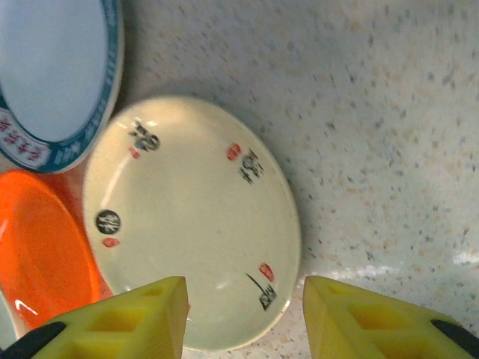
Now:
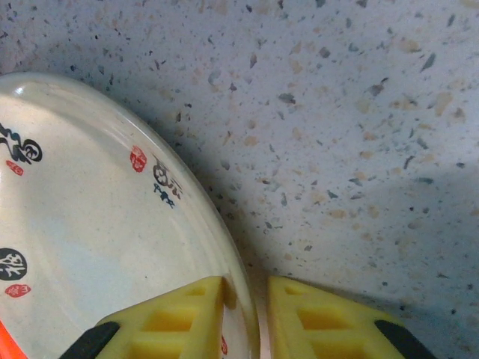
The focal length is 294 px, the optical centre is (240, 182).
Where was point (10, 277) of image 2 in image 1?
[107, 231]
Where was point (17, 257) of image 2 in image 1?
[115, 218]
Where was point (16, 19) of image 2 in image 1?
[159, 62]
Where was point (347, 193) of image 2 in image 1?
[359, 179]
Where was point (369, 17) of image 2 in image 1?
[377, 90]
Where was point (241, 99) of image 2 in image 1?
[304, 123]
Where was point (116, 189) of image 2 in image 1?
[211, 171]
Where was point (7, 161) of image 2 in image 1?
[130, 148]
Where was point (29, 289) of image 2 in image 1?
[118, 242]
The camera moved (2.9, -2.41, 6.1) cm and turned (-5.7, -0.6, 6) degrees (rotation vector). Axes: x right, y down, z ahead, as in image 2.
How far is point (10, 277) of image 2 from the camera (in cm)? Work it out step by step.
Match in image 1: (107, 231)
Lens distortion: small
Without the rotation = (107, 231) rotated by (5.7, 0.6, -6) degrees = (117, 214)
Disparity in x = 117 - 10 = 107 px
Pixels from centre = 117 - 240 = -123 px
Depth = (focal length * move right - pixels from centre * move ahead) / disparity = (294 * 2.9 - (-123) * 6.1) / 107 = (852.6 - (-750.3)) / 107 = 1602.9 / 107 = 15.0 cm
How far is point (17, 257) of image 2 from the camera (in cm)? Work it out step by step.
Match in image 1: (115, 218)
Lens distortion: small
Without the rotation = (115, 218) rotated by (5.7, 0.6, -6) degrees = (123, 201)
Disparity in x = 123 - 17 = 106 px
Pixels from centre = 123 - 240 = -117 px
Depth = (focal length * move right - pixels from centre * move ahead) / disparity = (294 * 2.9 - (-117) * 6.1) / 106 = (852.6 - (-713.7)) / 106 = 1566.3 / 106 = 14.8 cm
